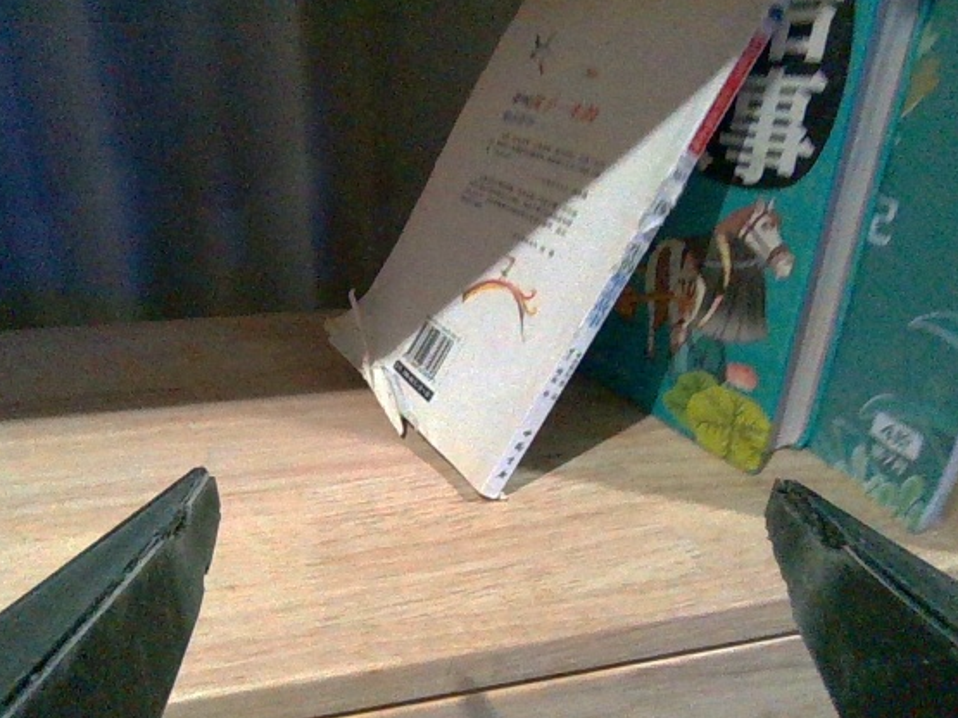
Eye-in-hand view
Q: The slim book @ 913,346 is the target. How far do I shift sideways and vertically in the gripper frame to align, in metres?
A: The alignment correction needed for the slim book @ 913,346 in the end effector's frame is 0.159 metres right and 0.046 metres down.
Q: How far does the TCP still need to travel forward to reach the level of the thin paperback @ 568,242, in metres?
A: It's 0.168 metres.
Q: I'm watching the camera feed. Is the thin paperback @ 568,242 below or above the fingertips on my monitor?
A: In the picture, the thin paperback @ 568,242 is above the fingertips.
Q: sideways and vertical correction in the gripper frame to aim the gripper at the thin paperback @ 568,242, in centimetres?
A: Move the gripper 4.4 centimetres right and 2.4 centimetres down.
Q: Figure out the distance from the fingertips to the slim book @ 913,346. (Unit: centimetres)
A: Around 20.9 centimetres, I'd say.
